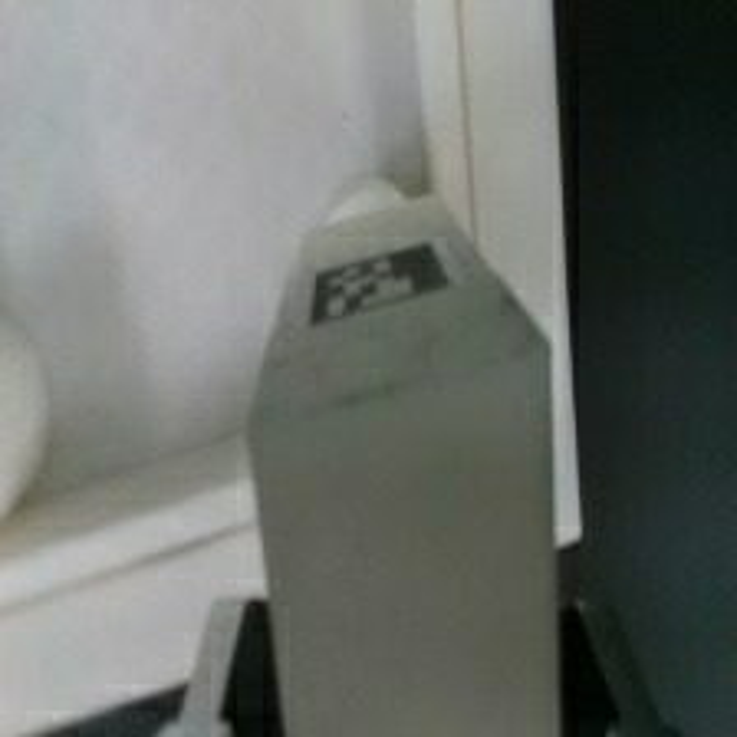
Input: What distance separates the white leg block located at (396,462) from the camera? In centimetres, please.
Output: ~6.3 cm.
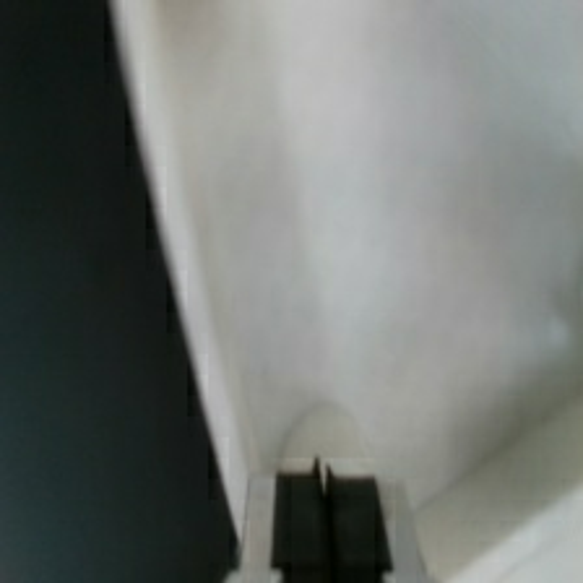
Input: What distance separates the square table slab located at (391,235) from the camera? In centimetres, please.
Output: ~13.6 cm.
